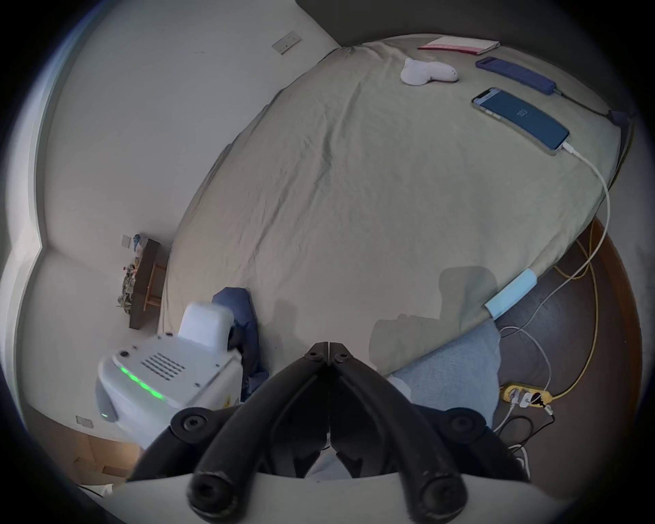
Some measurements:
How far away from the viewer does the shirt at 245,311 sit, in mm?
Approximately 276 mm
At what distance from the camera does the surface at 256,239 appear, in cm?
Approximately 35.9 cm
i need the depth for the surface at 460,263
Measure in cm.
Approximately 14.3 cm
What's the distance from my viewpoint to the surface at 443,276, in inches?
Approximately 5.9 in
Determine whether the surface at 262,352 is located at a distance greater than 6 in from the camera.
Yes
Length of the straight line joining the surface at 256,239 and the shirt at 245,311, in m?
Approximately 0.146 m
